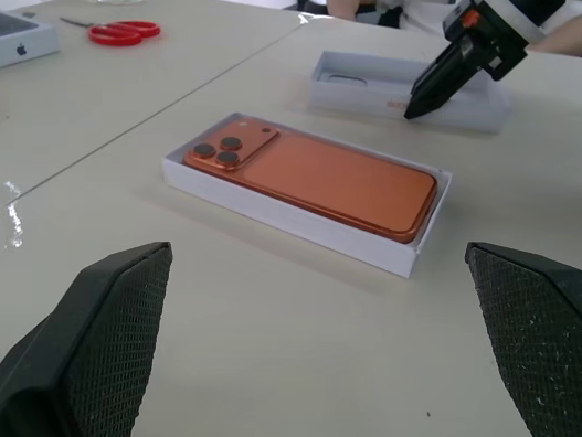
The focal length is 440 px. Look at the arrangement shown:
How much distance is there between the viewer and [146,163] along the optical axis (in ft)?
1.048

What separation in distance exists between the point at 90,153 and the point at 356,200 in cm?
20.7

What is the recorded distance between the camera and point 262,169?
0.923 feet

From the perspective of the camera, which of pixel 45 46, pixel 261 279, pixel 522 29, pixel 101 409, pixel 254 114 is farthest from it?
pixel 45 46

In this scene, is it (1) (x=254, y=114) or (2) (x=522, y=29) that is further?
(1) (x=254, y=114)

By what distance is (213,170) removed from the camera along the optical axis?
279mm

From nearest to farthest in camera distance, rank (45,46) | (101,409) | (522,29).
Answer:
(101,409)
(522,29)
(45,46)

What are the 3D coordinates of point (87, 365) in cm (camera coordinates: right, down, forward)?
(-2.9, 2.1, 6.2)

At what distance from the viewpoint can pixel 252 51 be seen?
530mm

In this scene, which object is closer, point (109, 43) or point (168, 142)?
point (168, 142)

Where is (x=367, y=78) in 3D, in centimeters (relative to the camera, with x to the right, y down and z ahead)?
(8.3, -15.3, 47.7)

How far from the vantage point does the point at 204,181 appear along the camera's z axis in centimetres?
27.7

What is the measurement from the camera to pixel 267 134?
31.6 centimetres

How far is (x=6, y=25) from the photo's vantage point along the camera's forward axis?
0.475 metres

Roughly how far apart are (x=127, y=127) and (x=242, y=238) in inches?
6.80

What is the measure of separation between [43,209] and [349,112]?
0.873ft

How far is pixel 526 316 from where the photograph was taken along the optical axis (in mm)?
81

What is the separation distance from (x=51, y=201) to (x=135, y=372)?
240mm

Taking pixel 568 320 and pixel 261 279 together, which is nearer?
pixel 568 320

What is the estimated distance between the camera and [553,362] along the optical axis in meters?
0.073

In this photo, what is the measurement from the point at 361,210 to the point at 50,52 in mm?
446

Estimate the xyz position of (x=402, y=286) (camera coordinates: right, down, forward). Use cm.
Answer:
(5.9, 3.6, 23.3)

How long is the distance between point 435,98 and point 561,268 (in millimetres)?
324
